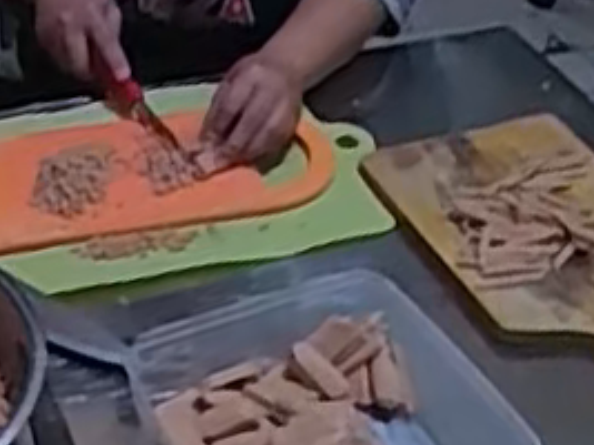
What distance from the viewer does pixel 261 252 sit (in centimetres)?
101.9

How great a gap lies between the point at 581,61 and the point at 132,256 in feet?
6.198

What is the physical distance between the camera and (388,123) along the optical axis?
1.256m

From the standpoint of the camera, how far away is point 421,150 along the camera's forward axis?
1123mm

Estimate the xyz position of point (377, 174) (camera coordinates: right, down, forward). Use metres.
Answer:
(0.066, -0.040, 1.102)

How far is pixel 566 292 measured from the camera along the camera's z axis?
0.975 m

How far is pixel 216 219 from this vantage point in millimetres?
1026

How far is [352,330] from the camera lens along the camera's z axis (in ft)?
2.917

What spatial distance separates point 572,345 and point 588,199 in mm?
148

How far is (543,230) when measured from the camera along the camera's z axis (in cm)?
102.7

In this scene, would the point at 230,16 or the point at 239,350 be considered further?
the point at 230,16

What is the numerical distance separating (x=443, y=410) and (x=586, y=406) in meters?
0.120

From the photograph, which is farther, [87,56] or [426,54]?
[426,54]

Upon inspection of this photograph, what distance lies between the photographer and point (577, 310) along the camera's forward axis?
961mm

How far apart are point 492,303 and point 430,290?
0.048m

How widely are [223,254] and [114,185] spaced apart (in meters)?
0.105

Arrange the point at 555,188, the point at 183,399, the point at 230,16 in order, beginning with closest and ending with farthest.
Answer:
1. the point at 183,399
2. the point at 555,188
3. the point at 230,16

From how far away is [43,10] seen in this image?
1.171m

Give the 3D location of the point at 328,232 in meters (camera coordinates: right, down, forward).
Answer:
(0.024, 0.008, 1.034)

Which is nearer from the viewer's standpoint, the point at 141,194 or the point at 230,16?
the point at 141,194

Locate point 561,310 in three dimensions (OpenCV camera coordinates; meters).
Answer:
(0.187, 0.063, 0.961)

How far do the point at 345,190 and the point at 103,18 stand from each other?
0.262 meters

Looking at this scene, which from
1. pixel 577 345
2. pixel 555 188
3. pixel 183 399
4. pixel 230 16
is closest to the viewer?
pixel 183 399
